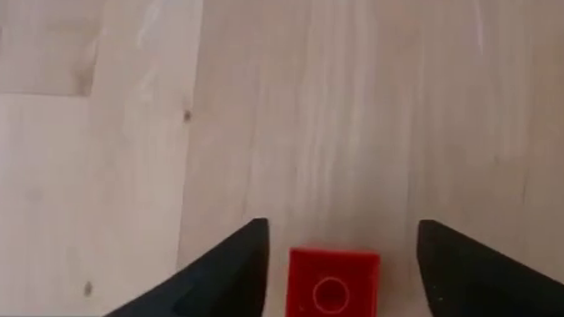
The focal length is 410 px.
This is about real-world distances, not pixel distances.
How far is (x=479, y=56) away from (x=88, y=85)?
6.61 inches

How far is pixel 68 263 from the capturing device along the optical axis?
17.1 cm

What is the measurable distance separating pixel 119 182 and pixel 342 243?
3.79 inches

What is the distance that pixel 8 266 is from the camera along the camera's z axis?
0.571 feet

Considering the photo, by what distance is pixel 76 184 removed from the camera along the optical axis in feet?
0.578

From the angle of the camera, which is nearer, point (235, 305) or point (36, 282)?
point (235, 305)

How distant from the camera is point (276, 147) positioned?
16.8 centimetres

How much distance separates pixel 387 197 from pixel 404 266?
0.028 meters

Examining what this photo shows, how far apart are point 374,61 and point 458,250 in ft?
0.346

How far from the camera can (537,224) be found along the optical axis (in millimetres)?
151

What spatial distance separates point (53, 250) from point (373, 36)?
0.531 ft

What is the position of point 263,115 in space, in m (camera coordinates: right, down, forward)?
(-0.008, -0.018, 0.171)

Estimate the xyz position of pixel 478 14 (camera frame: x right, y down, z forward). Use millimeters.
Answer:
(83, -61, 167)

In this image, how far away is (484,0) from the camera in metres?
0.168

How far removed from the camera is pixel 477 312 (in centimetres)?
7.3

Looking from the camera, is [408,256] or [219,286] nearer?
[219,286]

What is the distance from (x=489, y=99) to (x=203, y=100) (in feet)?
0.390

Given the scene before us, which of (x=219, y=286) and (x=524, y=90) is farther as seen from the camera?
(x=524, y=90)

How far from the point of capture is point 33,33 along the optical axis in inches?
7.50

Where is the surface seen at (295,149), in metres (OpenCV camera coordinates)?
(0.006, -0.004, 0.167)

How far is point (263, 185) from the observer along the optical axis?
167mm
